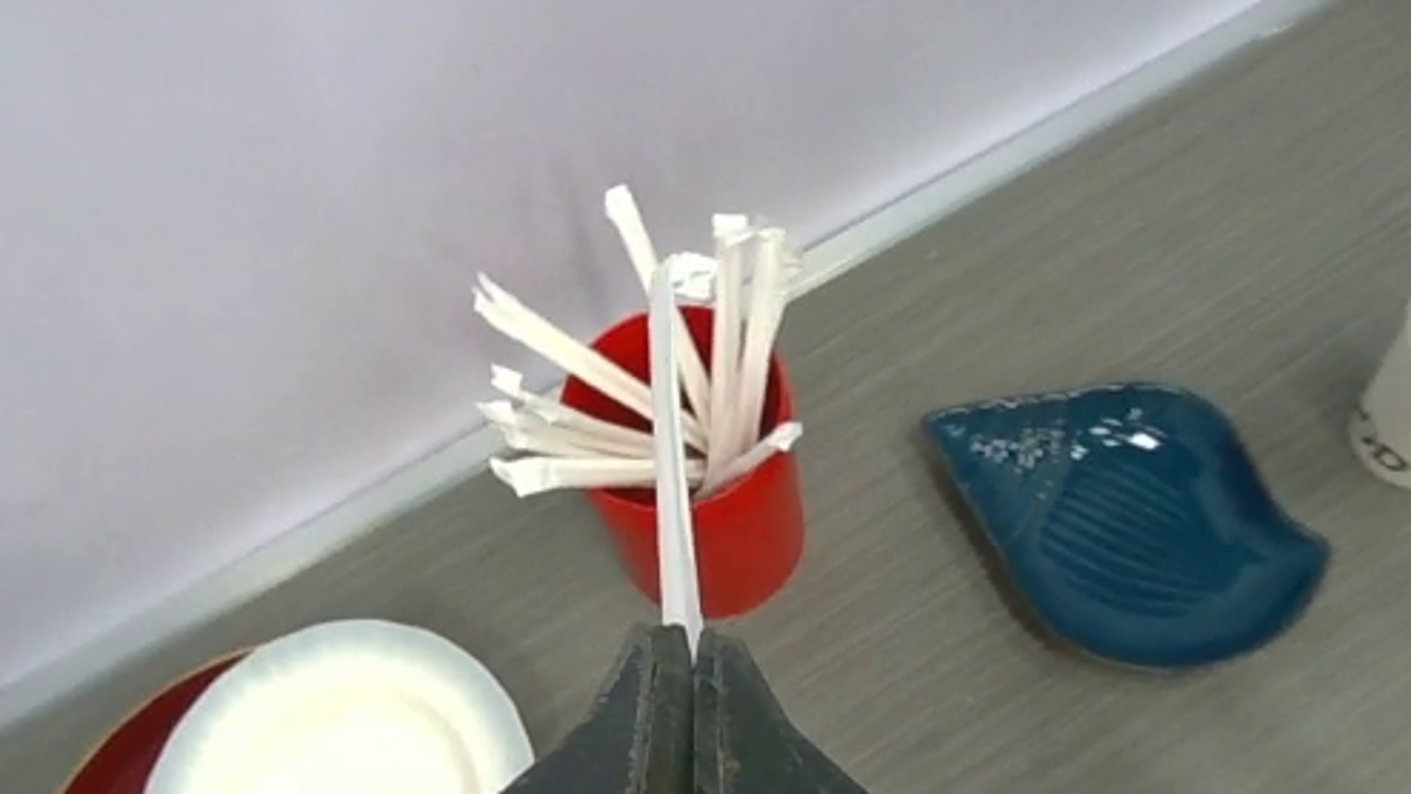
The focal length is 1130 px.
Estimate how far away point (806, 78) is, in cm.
61.1
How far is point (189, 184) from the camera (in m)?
0.472
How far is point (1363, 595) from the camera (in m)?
0.587
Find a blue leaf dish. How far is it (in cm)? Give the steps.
Pixel: (1126, 512)
Edge pixels: (1071, 393), (1224, 657)
Size in pixels = √((1224 − 1071)² + (657 − 393)²) = 305 px
Real size ≈ 16.2 cm
Distance from the camera = focal length × real size / size in pixels = 1130 × 16.2 / 305 = 60.0 cm
